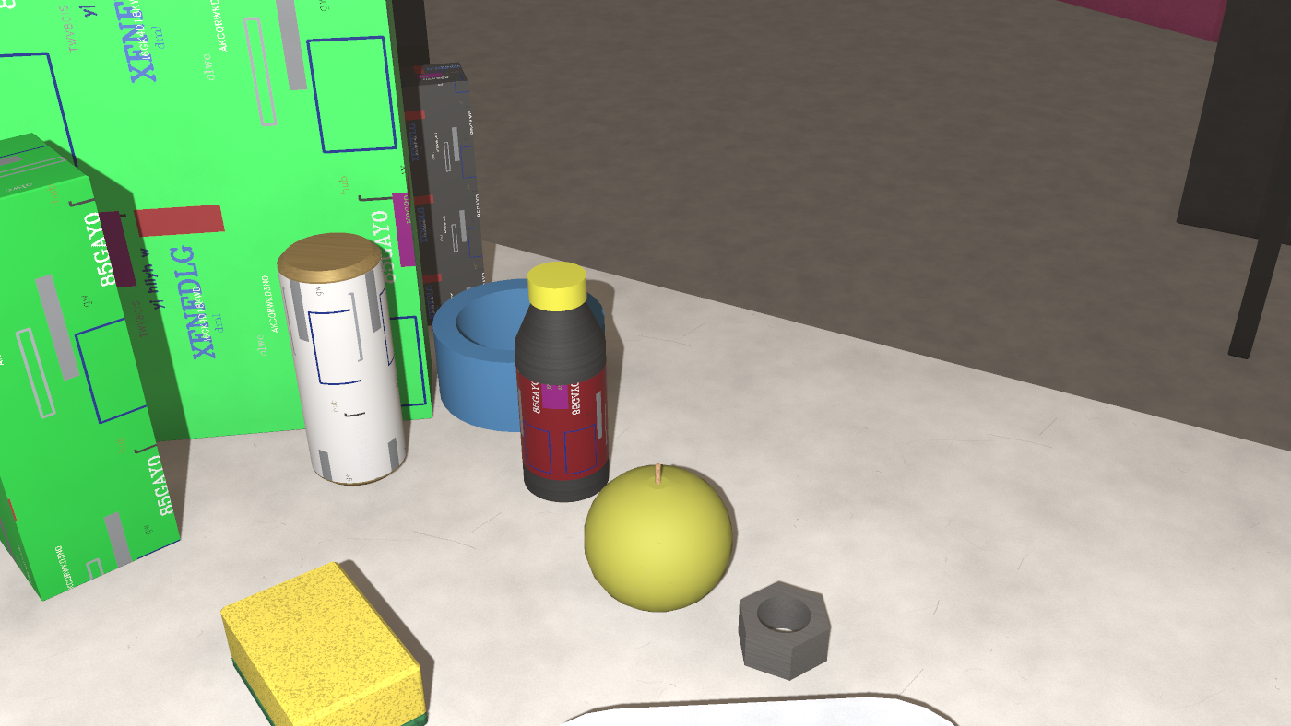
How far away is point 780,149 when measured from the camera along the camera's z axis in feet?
10.360

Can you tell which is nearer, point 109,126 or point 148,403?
point 109,126

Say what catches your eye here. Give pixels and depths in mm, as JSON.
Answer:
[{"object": "sponge", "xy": [323, 655], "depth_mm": 545}, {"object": "can", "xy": [343, 357], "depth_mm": 659}]

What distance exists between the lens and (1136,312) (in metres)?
2.439

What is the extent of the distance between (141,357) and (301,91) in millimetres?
185

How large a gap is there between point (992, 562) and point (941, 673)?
8.8cm

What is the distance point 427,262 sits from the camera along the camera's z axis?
835mm

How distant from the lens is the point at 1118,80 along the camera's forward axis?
358.1cm

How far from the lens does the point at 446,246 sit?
83.3 cm

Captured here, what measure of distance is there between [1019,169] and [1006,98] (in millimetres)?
508

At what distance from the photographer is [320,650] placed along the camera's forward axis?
1.795ft

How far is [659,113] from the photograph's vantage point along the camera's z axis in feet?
11.086

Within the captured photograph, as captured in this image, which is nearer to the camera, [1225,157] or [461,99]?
[461,99]

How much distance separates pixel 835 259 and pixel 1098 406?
189.0 cm

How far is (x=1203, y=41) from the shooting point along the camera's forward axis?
12.725 ft

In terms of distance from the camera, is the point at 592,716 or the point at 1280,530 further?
the point at 1280,530

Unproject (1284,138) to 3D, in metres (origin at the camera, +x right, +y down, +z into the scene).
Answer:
(1.300, -0.457, 2.588)

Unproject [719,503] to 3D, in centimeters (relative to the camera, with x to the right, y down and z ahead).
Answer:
(3.5, 6.7, 60.4)
